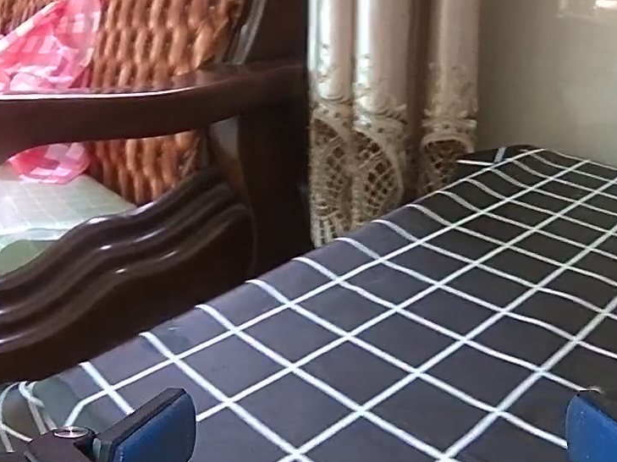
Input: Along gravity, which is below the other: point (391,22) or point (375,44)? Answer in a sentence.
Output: It's point (375,44).
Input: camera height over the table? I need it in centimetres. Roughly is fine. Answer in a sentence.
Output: The camera is at 18 cm.
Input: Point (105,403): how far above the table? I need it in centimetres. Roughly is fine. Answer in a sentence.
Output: Its height is 0 cm.
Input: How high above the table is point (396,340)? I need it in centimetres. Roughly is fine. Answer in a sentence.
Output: Its height is 0 cm.
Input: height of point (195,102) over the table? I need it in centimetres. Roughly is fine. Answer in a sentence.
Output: It's 5 cm up.
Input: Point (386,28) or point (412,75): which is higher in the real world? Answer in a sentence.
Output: It's point (386,28).
